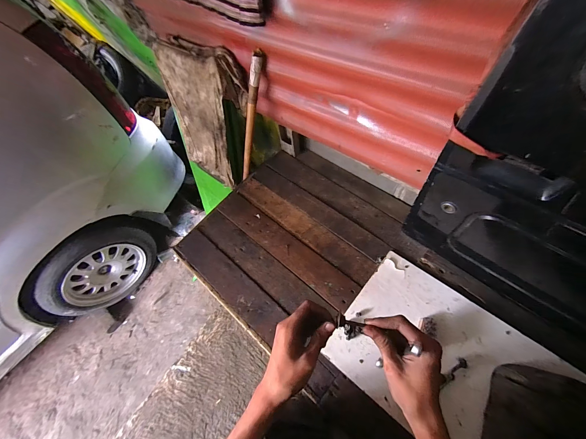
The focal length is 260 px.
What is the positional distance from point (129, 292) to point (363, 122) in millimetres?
1621

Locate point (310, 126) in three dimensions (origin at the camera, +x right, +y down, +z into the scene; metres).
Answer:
(0.058, -0.302, 0.839)

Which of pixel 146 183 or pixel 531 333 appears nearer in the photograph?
pixel 531 333

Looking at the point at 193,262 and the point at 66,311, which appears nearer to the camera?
the point at 193,262

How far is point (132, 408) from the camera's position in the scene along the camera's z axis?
1.271m

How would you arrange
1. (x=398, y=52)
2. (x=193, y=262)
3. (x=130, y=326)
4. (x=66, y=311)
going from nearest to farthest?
(x=398, y=52)
(x=193, y=262)
(x=66, y=311)
(x=130, y=326)

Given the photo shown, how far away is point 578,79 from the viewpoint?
0.318 metres

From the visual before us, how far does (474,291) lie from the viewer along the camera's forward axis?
0.708 meters

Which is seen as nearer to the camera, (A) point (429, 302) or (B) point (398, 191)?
(A) point (429, 302)

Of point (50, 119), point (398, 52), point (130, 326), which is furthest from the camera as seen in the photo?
point (130, 326)

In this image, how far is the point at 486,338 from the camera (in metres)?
0.649

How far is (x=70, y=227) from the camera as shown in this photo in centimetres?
112.8

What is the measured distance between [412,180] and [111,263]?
1.497 metres

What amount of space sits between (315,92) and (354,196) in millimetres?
373

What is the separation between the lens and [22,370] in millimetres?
1384

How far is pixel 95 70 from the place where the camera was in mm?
1000

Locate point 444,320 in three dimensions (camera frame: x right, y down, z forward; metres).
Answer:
(0.399, 0.268, 0.680)

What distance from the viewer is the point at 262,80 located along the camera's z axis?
787mm

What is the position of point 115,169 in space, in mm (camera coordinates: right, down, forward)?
(-808, -229, 1181)

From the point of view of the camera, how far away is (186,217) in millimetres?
1739

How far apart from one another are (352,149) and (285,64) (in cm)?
30.4

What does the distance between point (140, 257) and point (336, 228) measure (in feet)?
4.088

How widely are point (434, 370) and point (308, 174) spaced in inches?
30.44
